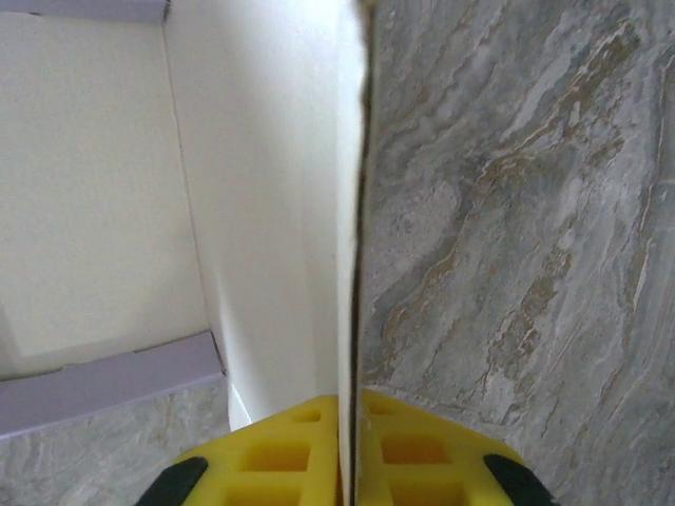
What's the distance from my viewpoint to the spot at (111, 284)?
I'd estimate 9.5 inches.
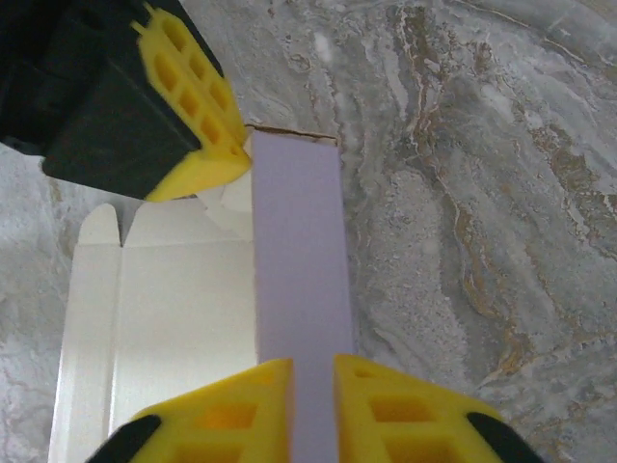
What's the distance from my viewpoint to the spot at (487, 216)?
I'd estimate 11.2 inches.
